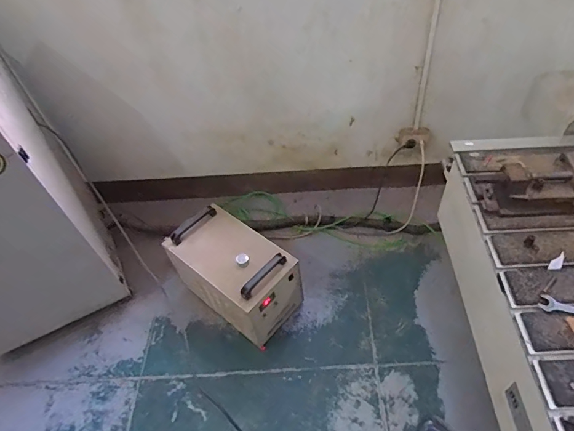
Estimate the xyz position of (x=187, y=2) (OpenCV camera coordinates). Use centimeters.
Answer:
(-36.2, -77.9, 148.8)

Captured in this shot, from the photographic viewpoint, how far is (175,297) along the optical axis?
1757mm

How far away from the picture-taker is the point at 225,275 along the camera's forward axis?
144.3 centimetres

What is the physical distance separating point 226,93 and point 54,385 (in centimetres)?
136.9

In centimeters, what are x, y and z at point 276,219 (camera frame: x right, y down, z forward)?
(-4.9, 2.0, 201.0)

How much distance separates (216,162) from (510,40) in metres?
1.415

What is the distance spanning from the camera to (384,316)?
162.3 centimetres

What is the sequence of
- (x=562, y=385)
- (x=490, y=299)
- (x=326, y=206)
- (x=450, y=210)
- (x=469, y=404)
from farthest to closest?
(x=326, y=206), (x=469, y=404), (x=450, y=210), (x=490, y=299), (x=562, y=385)

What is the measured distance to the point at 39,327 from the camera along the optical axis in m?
1.680

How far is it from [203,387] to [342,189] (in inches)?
42.16

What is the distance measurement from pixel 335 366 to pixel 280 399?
0.236 metres

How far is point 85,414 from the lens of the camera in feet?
5.011

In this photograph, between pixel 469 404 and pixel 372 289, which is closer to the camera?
pixel 469 404

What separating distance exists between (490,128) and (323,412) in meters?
1.345

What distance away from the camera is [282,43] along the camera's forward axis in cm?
160.6

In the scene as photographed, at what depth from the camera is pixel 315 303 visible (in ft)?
5.543

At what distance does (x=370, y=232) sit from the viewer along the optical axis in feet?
6.148

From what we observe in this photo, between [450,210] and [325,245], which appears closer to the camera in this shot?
[450,210]

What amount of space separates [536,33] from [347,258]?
116.5cm

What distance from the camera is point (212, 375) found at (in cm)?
155.0

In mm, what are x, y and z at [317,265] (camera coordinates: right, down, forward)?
(145, 229, 1825)

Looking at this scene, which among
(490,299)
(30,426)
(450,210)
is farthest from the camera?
(30,426)
